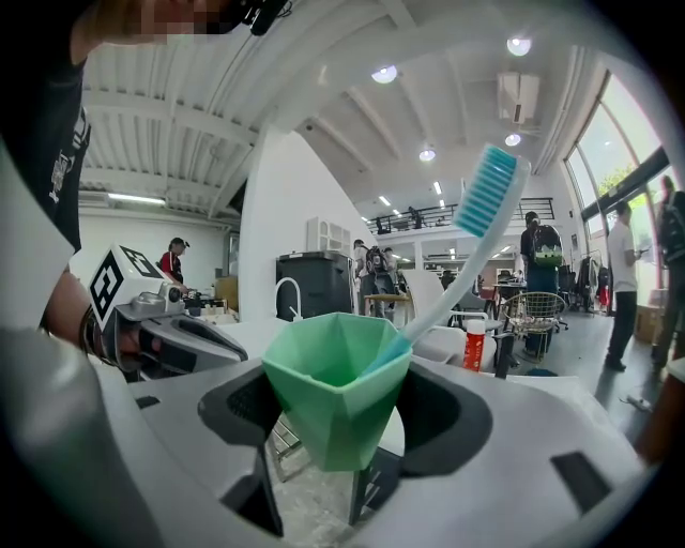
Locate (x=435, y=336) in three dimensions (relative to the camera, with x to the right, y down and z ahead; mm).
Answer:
(593, 393, 922)

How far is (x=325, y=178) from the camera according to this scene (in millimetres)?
3012

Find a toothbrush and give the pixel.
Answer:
[490,195]

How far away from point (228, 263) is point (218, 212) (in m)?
1.54

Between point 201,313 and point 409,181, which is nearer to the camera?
point 201,313

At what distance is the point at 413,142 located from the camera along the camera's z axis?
434.9cm

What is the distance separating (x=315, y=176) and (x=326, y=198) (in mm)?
493

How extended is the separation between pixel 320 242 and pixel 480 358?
100.21 inches

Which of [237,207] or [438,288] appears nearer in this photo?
[438,288]

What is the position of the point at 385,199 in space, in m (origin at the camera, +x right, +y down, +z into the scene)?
(1.762, -3.118, 6.142)

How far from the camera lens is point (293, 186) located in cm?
239.9

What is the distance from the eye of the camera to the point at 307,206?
2.66 meters

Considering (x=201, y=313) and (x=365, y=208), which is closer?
(x=201, y=313)

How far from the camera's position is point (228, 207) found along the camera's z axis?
9.141ft

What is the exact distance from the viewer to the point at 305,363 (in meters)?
0.11

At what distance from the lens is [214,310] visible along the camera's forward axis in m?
1.30

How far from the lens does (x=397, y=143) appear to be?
14.758ft

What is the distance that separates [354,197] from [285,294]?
19.521 feet

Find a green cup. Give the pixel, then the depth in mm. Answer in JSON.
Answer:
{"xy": [334, 398], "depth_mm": 56}
